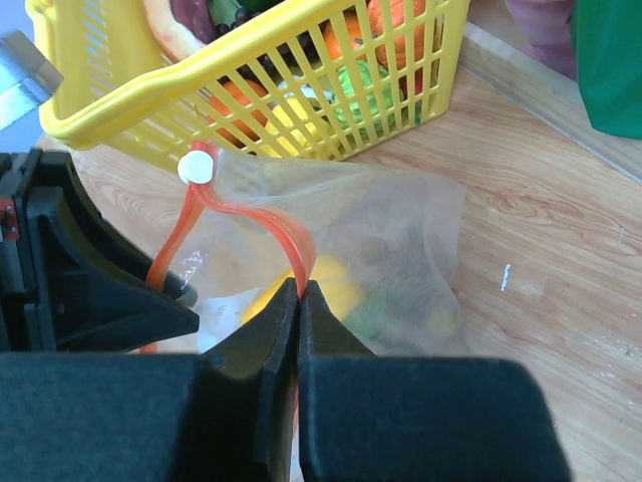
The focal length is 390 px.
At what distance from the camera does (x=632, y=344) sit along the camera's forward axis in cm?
31.8

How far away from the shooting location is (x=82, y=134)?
0.821 ft

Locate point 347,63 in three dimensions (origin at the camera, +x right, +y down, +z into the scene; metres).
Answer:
(0.022, -0.128, 0.284)

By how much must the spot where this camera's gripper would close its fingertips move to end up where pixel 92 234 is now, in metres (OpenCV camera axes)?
(-0.115, -0.022, 0.061)

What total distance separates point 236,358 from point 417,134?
40.2 cm

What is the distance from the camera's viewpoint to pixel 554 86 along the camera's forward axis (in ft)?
1.132

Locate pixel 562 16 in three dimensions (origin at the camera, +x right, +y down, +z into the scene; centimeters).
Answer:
(20.1, -18.3, 31.8)

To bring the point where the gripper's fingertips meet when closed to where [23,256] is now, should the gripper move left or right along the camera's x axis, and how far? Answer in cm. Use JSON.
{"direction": "left", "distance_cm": 12.0}

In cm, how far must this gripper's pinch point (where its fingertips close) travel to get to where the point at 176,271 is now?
12.3

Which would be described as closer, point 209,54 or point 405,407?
point 405,407

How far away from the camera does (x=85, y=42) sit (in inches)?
12.48

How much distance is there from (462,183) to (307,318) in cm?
34.4

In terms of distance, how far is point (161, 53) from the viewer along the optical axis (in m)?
0.433

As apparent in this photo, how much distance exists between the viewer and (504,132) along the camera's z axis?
40.1 centimetres

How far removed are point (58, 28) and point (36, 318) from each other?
236mm

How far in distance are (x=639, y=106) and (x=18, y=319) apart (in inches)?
17.20

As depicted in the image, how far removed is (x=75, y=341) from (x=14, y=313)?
35 mm

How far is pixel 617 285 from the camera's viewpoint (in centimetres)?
33.3

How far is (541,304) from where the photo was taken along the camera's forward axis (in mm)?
347

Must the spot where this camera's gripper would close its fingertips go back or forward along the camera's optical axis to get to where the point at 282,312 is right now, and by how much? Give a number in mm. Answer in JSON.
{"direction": "back", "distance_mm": 42}

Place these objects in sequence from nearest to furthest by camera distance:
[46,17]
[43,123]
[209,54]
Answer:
[209,54] → [43,123] → [46,17]

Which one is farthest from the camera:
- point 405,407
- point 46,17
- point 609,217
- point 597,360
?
point 609,217

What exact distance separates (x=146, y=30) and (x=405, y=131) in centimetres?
30.2

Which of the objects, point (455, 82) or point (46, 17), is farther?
point (455, 82)

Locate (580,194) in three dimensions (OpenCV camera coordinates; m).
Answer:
(0.246, -0.041, 0.362)

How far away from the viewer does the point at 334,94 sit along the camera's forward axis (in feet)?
1.098

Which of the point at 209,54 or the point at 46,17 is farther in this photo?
the point at 46,17
